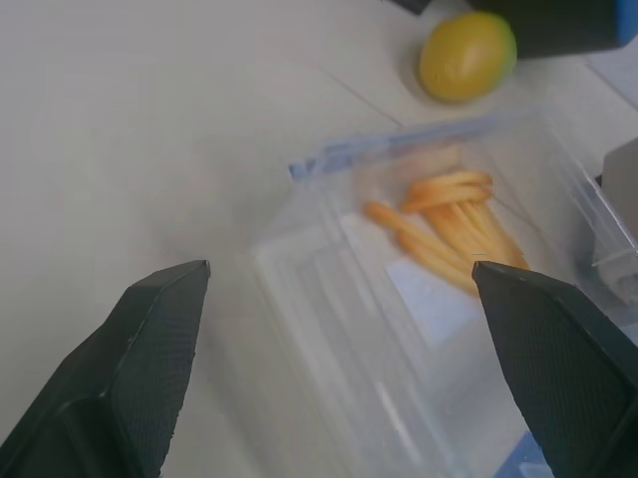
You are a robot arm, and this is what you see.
The estimated depth of the spot at pixel (175,409) from the camera is 0.08 m.
The estimated depth of the spot at pixel (106,324) from the camera is 0.07 m.
In terms of distance to the camera, between the spot at pixel (325,89) and the spot at pixel (109,192) the larger belongs to the spot at pixel (325,89).
